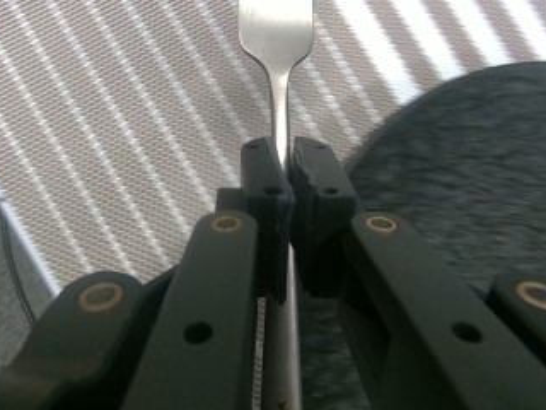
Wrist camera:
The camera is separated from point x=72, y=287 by 6 cm.
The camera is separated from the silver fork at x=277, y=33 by 12 cm.
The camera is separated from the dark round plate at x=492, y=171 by 14 cm.
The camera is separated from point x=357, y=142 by 15 cm.
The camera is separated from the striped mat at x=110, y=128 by 14 cm.
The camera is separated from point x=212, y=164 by 14 cm.
